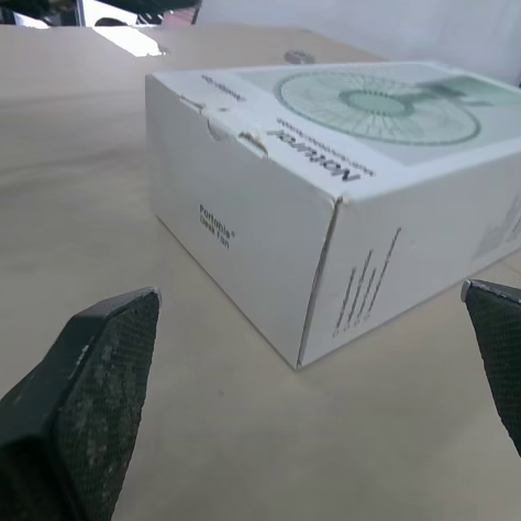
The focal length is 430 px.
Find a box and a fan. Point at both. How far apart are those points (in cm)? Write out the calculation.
Box: pixel (336, 191), depth ≈ 14.0 cm
Fan: pixel (373, 108), depth ≈ 22.6 cm
Gap across the image ≈ 6.6 cm
Depth gap = 22.6 - 14.0 = 8.6 cm
Straight-line distance = √(gap across the image² + depth gap²) = √(6.6² + 8.6²) = 10.8 cm
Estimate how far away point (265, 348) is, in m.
0.190
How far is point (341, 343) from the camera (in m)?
0.194
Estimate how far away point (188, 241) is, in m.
0.233
